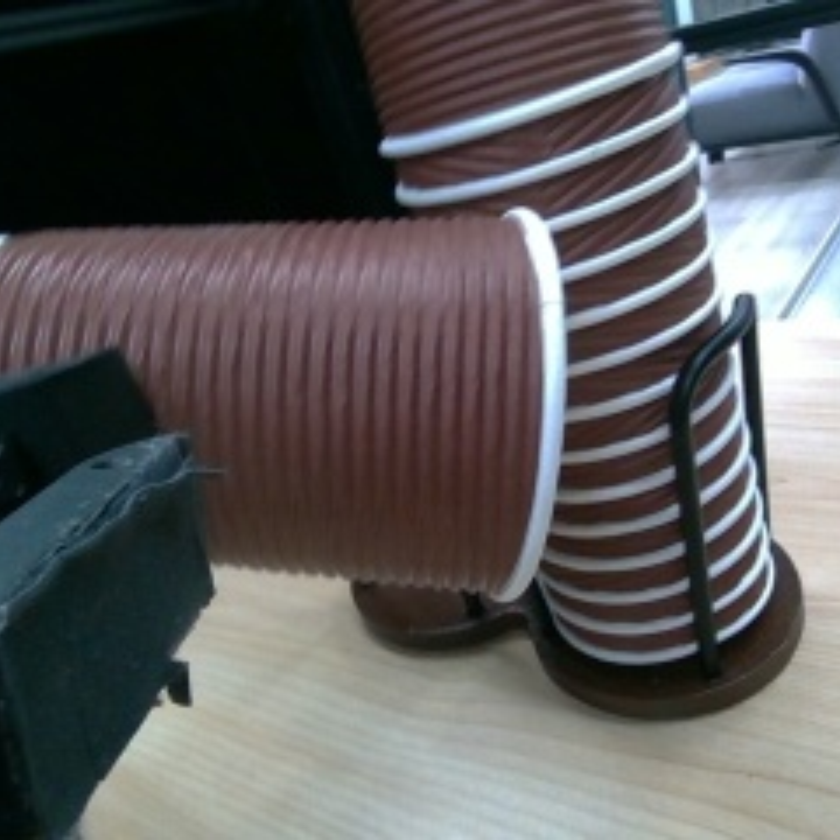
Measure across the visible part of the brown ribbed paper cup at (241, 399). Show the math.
Actual size ≈ 8.0 cm
Edges: (241, 229), (241, 561)
Apparent size = 561 - 229 = 332 px
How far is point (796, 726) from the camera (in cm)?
24.9
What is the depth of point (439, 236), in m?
0.175
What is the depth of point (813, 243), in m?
2.409
